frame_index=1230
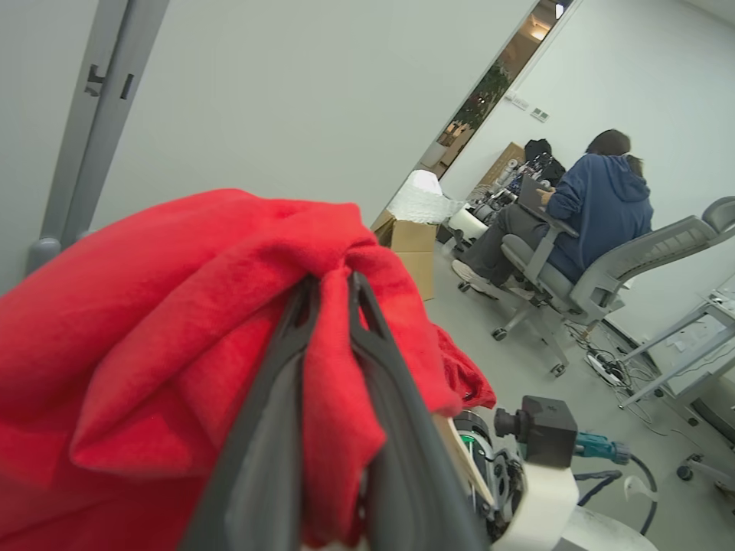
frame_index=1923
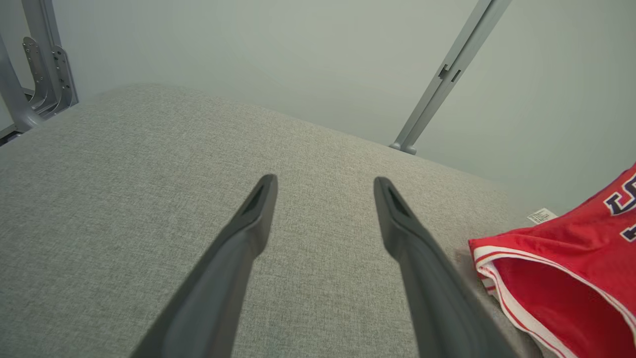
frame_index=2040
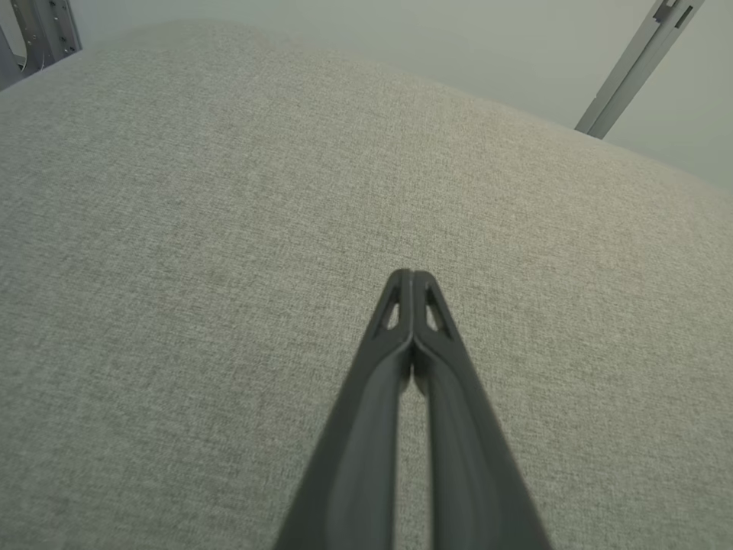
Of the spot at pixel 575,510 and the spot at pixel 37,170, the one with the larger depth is the spot at pixel 37,170.
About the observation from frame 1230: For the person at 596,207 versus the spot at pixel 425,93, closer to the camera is the spot at pixel 425,93.
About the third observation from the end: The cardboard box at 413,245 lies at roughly one hundred forty-five centimetres from the camera.
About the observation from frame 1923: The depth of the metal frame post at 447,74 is sixty-two centimetres.
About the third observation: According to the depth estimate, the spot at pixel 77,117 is twenty-two centimetres from the camera.
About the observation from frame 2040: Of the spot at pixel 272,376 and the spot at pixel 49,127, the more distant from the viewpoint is the spot at pixel 49,127.
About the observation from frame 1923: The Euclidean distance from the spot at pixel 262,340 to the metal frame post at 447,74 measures seventy centimetres.
